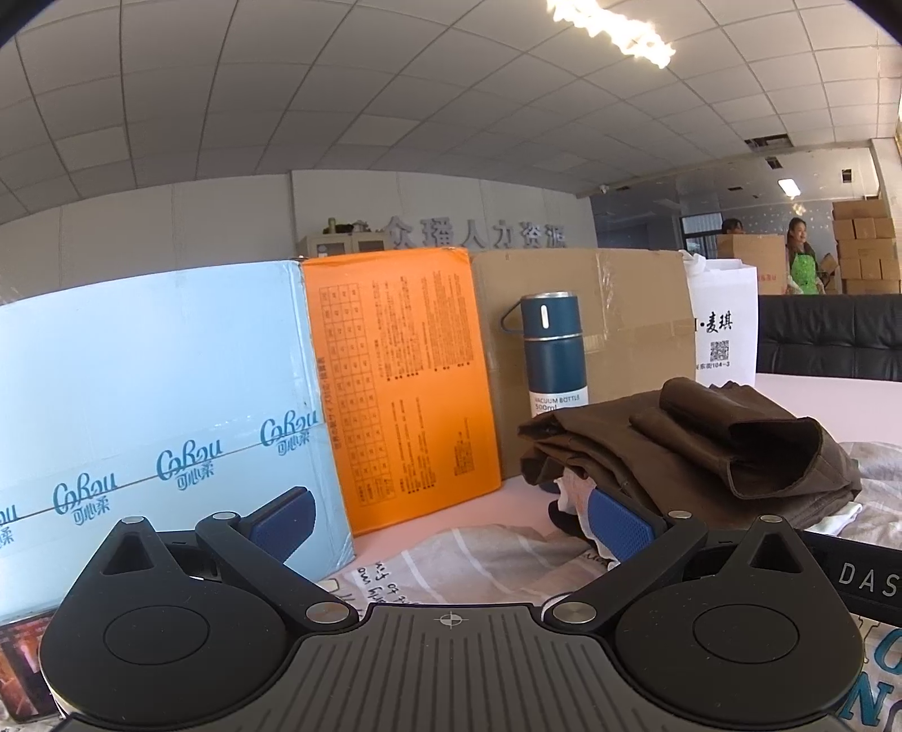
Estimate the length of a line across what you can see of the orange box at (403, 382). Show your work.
Actual span ≈ 27.7 cm
Edges: (384, 251), (423, 515)
Apparent span = sqrt((423 - 384)^2 + (515 - 251)^2) = 267 px
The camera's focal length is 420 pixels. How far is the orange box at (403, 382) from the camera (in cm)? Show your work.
Depth = focal length * actual span / apparent span = 420 * 27.7 / 267 = 43.6 cm
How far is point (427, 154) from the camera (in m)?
3.632
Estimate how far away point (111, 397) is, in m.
0.207
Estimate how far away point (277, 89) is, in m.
2.019
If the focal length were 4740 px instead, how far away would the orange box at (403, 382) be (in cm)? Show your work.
Depth = focal length * actual span / apparent span = 4740 * 27.7 / 267 = 491.8 cm
